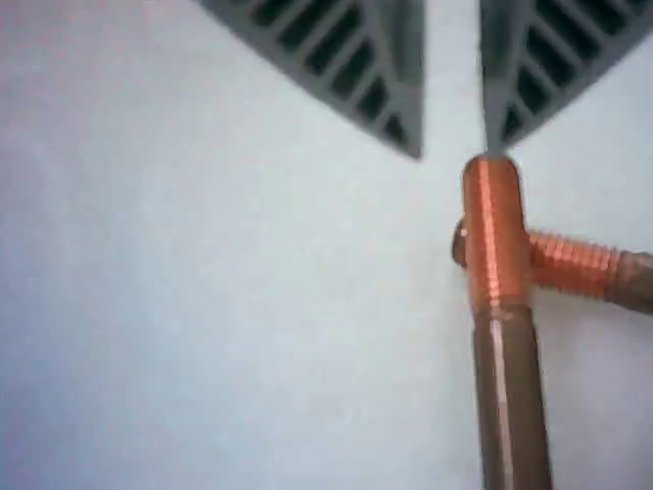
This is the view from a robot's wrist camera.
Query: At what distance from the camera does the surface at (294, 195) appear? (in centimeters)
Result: 17.8 centimeters.
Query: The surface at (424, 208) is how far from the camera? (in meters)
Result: 0.181 meters.
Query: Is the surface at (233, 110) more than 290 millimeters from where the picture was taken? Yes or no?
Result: No.
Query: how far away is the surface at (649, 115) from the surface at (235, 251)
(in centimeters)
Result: 16.0 centimeters.
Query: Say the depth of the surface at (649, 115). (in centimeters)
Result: 16.1 centimeters.
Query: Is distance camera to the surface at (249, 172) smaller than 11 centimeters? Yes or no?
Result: No.
